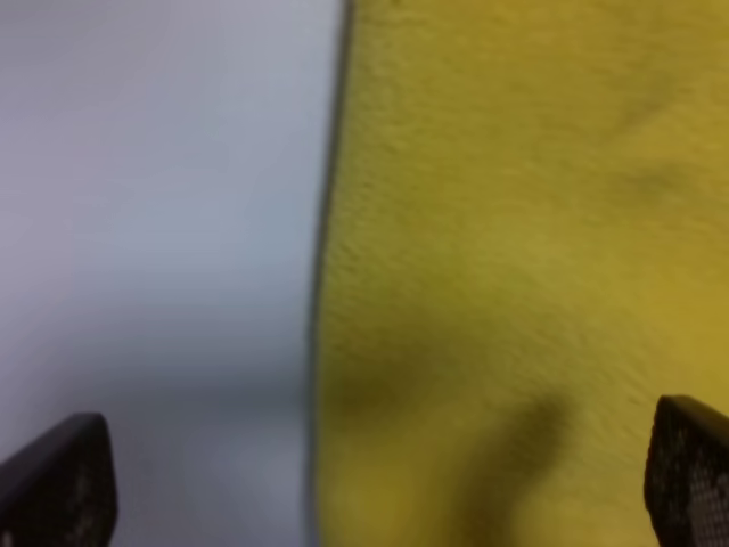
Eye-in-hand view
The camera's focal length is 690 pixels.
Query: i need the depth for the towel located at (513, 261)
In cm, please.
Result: 14.8 cm
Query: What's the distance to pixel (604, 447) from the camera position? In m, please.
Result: 0.166 m
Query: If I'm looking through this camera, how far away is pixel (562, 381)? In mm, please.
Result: 159 mm
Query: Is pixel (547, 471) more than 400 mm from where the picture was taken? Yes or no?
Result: No
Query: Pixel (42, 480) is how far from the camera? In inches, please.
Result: 3.9 in
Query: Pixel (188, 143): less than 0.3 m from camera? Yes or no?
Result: Yes
